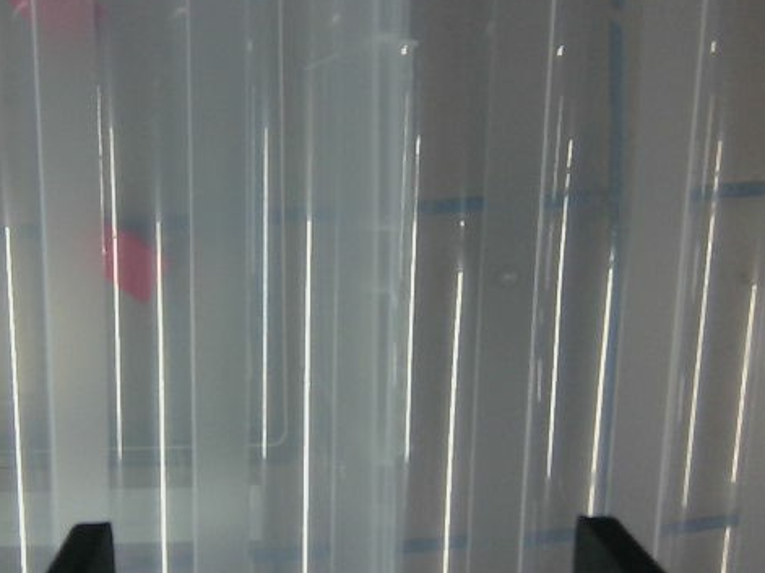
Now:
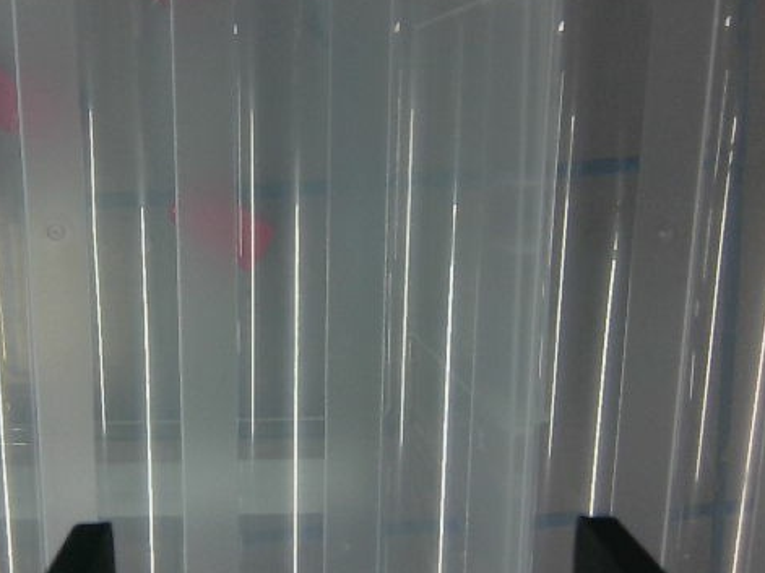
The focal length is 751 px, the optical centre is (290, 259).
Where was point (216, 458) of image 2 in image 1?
[87, 488]
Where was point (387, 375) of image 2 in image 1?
[252, 406]
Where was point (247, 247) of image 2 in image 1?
[113, 283]
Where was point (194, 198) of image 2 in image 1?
[61, 236]
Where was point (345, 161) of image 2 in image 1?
[206, 201]
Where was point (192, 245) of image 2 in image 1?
[60, 282]
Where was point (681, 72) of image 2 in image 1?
[522, 118]
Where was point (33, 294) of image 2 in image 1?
out of view
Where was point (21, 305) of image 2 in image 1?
out of view
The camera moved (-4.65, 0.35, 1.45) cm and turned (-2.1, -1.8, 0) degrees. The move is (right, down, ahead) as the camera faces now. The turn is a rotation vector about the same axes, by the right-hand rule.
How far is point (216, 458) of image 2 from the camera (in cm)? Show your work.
Match in image 1: (87, 488)
Lens distortion: small
With the camera's turn undone = (87, 488) rotated by (2.1, 1.8, 0) degrees = (114, 457)
Shift in x = 114 - 216 = -102 px
Pixels from centre = 114 - 290 = -176 px
Depth = (focal length * move right - pixels from centre * move ahead) / shift = (751 * (-4.65) - (-176) * 1.45) / (-102) = (-3492.15 - (-255.2)) / (-102) = -3236.95 / (-102) = 31.7 cm
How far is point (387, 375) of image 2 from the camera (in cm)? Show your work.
Match in image 1: (252, 406)
Lens distortion: small
With the camera's turn undone = (252, 406) rotated by (2.1, 1.8, 0) degrees = (276, 377)
Shift in x = 276 - 387 = -111 px
Pixels from centre = 276 - 290 = -14 px
Depth = (focal length * move right - pixels from centre * move ahead) / shift = (751 * (-4.65) - (-14) * 1.45) / (-111) = (-3492.15 - (-20.3)) / (-111) = -3471.85 / (-111) = 31.3 cm
